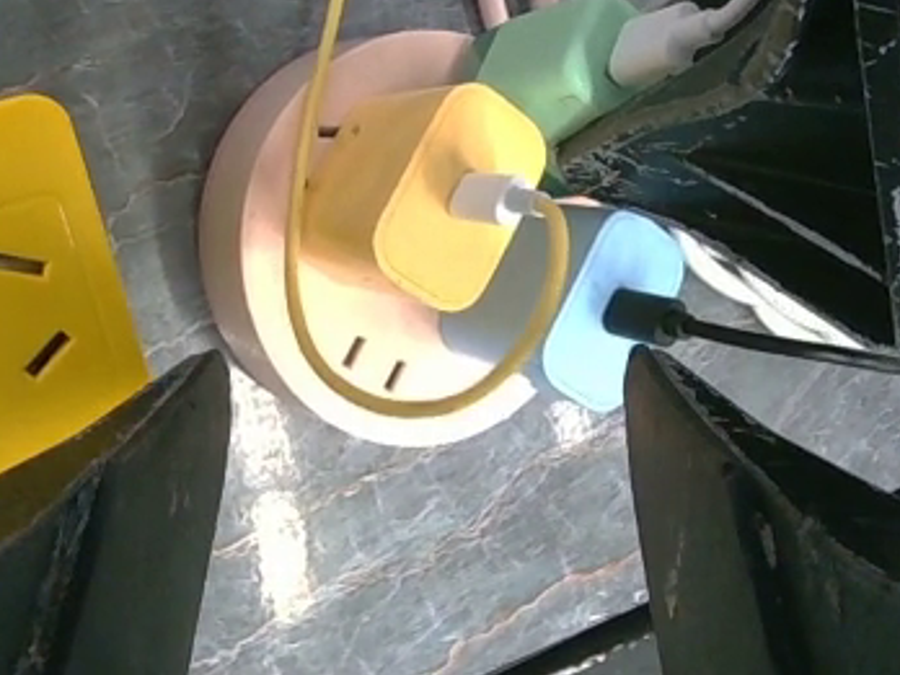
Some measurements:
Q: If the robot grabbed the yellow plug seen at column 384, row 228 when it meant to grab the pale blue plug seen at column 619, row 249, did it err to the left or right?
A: left
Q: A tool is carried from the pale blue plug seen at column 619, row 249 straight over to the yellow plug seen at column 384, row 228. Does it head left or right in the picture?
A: left
